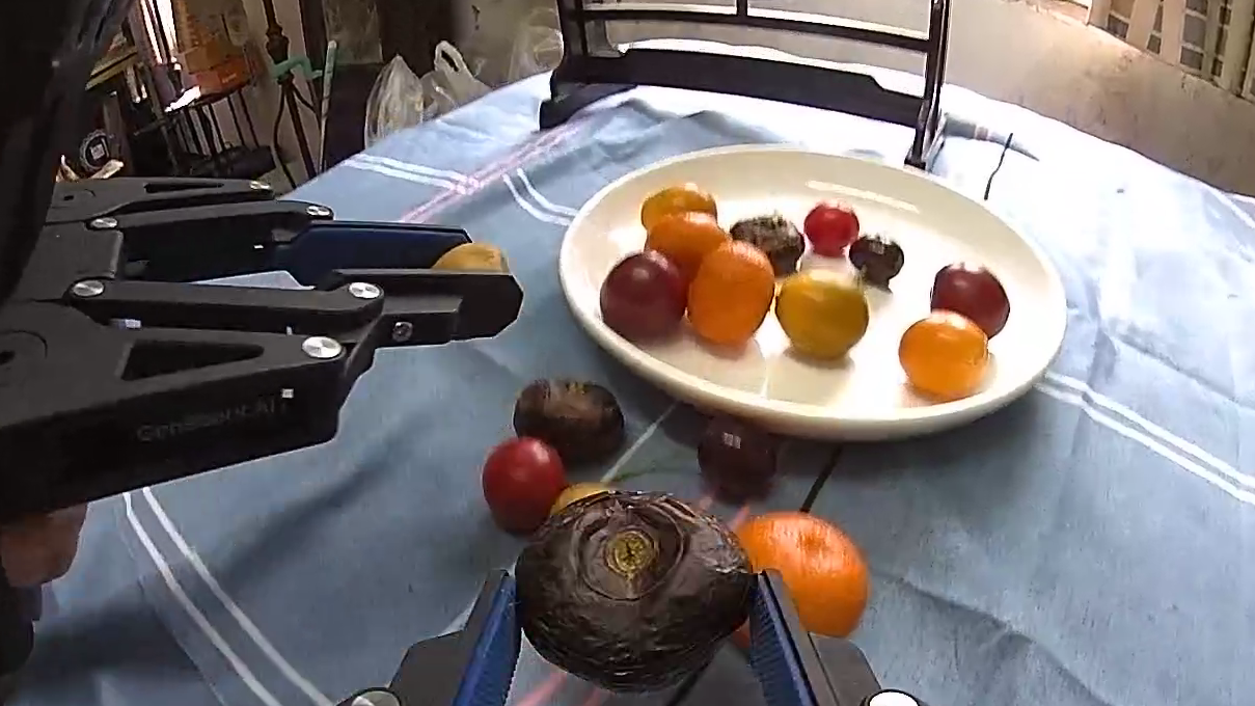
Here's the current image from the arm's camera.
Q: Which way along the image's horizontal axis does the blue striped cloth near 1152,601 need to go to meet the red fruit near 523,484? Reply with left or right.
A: Left
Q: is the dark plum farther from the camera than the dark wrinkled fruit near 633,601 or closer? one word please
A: Farther
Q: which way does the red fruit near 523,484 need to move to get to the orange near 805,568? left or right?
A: Right
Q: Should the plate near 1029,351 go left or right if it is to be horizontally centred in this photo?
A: Left
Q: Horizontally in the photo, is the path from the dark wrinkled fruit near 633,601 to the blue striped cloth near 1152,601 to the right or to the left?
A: Right
